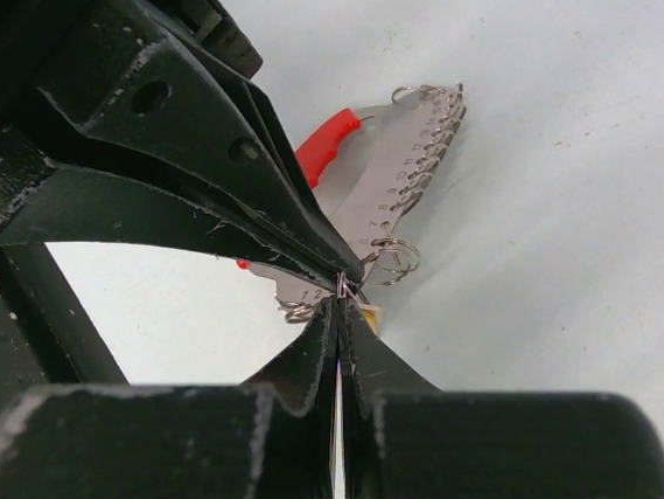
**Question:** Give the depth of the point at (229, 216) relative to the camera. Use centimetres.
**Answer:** 12.9 centimetres.

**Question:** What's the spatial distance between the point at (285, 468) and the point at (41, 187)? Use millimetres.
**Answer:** 72 millimetres.

